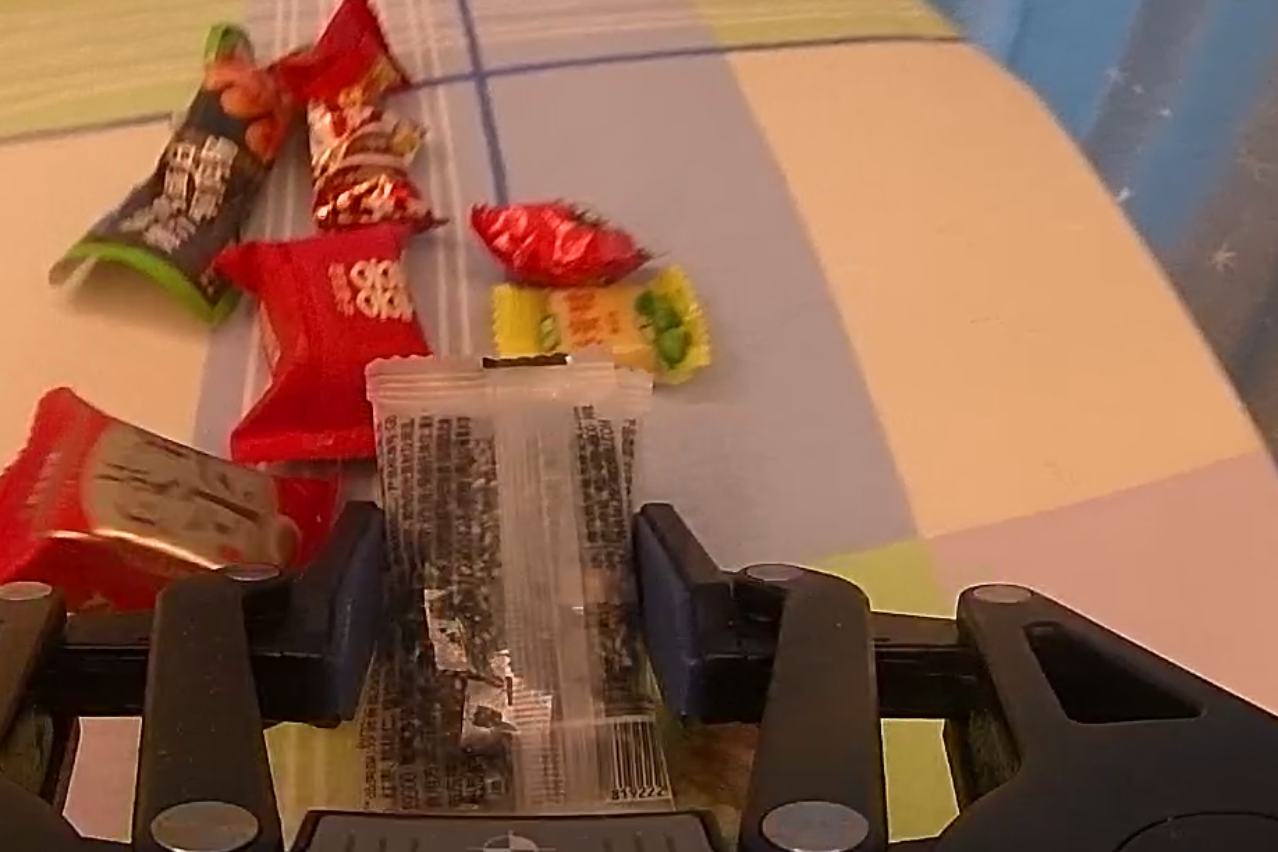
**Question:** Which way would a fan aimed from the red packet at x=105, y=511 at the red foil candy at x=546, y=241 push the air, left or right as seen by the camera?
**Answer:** right

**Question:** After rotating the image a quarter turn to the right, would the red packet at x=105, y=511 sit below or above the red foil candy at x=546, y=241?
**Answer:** above

